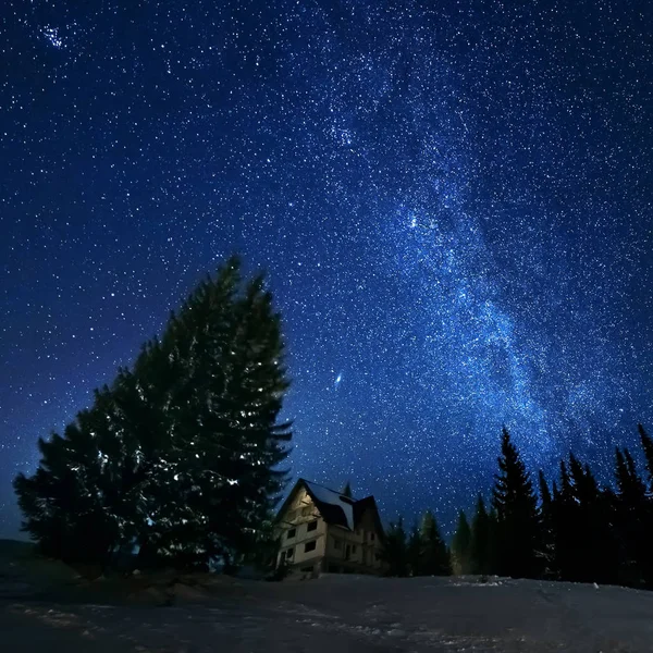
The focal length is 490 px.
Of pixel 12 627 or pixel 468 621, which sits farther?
pixel 468 621

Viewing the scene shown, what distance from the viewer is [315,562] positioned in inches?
1730

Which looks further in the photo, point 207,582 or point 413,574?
point 413,574

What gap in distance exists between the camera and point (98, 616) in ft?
26.3

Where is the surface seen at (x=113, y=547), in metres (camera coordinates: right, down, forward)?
(-5.78, 6.01, 13.24)

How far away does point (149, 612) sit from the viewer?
29.3 feet

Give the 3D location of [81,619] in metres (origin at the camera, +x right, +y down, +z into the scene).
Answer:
(-3.85, 4.61, 7.66)

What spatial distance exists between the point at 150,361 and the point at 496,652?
41.7 ft

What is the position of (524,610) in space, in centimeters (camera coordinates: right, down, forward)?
(436, 625, 1076)

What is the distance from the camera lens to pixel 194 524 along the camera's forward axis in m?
13.9

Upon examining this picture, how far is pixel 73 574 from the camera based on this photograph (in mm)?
12438

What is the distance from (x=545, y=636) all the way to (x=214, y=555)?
9.61 m

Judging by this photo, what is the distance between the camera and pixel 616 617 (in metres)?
10.0

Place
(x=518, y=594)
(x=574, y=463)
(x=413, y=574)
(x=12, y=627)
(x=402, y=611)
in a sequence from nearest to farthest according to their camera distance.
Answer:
(x=12, y=627) < (x=402, y=611) < (x=518, y=594) < (x=413, y=574) < (x=574, y=463)

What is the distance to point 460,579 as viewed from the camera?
640 inches

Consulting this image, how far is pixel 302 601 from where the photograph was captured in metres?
11.4

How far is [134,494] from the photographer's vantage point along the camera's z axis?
44.1 feet

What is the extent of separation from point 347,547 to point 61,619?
42.3 metres

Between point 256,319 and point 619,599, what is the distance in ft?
46.6

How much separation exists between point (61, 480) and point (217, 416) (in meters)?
4.63

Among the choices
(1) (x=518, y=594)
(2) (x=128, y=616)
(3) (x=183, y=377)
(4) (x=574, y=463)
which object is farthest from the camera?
(4) (x=574, y=463)

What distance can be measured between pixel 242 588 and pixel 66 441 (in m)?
6.84

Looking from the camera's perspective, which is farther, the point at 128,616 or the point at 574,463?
the point at 574,463
